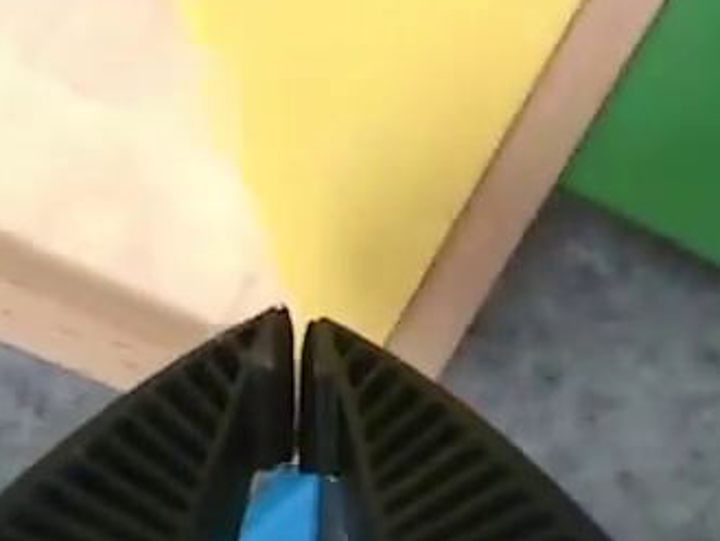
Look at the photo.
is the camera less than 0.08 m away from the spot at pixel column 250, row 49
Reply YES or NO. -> NO
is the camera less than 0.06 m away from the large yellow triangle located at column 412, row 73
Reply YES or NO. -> NO
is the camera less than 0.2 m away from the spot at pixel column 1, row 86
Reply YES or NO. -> YES
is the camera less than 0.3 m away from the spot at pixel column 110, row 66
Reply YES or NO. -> YES
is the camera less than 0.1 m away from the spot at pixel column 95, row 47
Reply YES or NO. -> NO
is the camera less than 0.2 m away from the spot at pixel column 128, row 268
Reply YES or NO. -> YES
